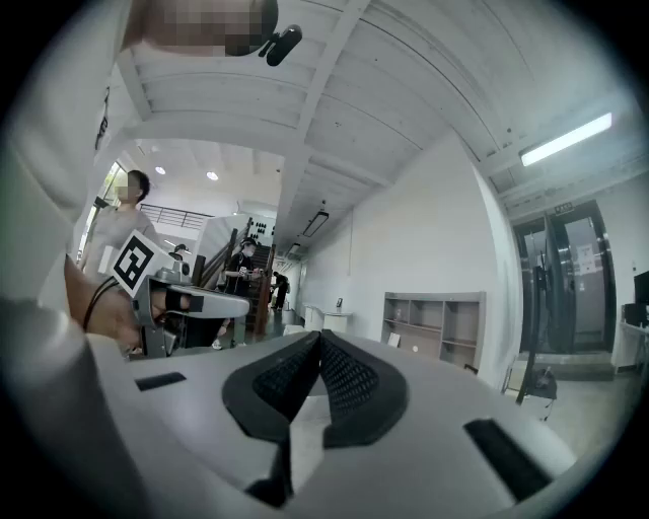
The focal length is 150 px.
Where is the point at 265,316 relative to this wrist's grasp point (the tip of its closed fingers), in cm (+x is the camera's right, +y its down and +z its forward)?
(-125.0, 123.1, 282.6)

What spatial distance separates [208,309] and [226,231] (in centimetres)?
493.5

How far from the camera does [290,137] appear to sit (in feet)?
4.577

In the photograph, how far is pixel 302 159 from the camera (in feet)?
5.419

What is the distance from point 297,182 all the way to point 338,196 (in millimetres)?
841

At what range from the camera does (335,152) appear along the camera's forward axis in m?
1.600

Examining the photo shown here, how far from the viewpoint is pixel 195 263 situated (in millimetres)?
2412

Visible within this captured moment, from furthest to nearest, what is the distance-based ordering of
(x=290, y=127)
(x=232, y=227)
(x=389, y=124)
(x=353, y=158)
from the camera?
(x=232, y=227) > (x=353, y=158) > (x=290, y=127) > (x=389, y=124)

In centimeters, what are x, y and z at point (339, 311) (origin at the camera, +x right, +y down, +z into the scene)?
(23.2, 98.4, 255.4)

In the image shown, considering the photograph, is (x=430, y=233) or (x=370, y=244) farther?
(x=370, y=244)

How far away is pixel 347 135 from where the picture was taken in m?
1.459

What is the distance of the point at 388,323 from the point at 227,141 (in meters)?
2.676

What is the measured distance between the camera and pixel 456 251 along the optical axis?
98.8 cm

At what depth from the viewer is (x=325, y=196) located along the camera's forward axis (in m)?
2.690

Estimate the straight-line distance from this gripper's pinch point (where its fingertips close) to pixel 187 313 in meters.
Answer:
0.157

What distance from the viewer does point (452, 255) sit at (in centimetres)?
101.8

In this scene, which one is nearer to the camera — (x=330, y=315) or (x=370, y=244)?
(x=330, y=315)

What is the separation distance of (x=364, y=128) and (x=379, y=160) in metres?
0.507

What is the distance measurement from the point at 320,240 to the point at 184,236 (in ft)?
18.583

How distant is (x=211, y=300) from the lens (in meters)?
0.150

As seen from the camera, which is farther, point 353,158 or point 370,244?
point 370,244

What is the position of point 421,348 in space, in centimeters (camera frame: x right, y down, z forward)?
(82.4, 80.6, 107.7)

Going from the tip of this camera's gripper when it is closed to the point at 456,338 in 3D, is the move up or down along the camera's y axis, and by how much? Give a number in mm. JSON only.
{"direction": "down", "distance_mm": 552}

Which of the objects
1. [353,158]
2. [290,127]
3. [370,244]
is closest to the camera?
[290,127]

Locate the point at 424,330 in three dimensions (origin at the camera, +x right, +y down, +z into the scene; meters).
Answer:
(0.845, 0.653, 1.103)

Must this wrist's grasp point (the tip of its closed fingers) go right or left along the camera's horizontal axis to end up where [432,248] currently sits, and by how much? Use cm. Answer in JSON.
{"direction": "right", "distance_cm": 96.2}

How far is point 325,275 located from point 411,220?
248.3 cm
